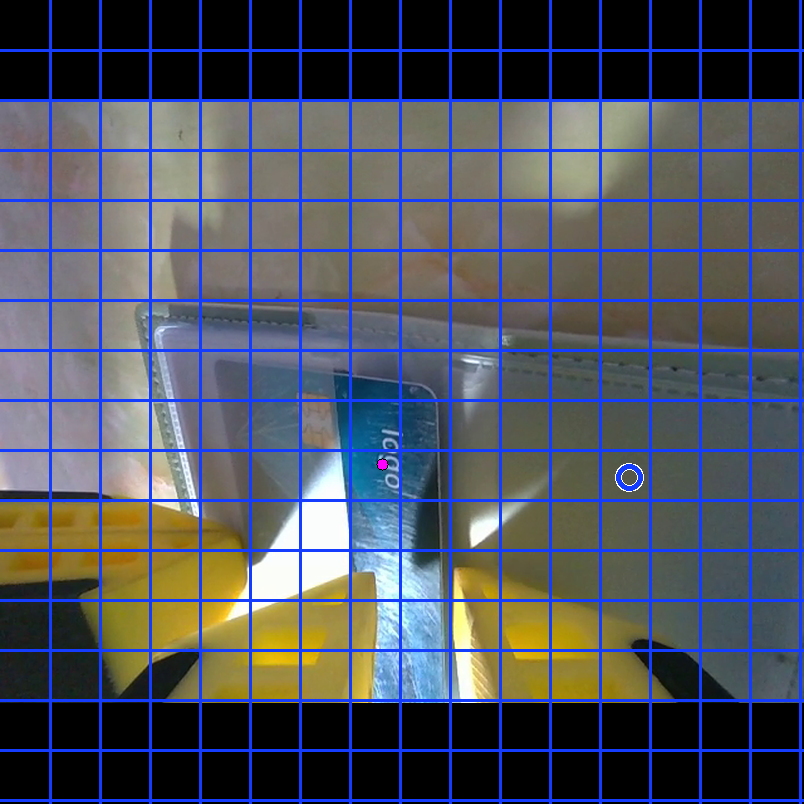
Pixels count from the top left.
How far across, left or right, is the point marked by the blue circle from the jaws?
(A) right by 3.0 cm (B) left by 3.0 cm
(A) right by 3.0 cm
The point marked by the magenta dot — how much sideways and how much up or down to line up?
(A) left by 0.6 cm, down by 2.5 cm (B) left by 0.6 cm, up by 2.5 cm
(B) left by 0.6 cm, up by 2.5 cm
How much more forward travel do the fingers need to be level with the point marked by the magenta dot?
0.6 cm
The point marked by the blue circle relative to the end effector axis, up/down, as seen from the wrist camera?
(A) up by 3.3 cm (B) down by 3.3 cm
(A) up by 3.3 cm
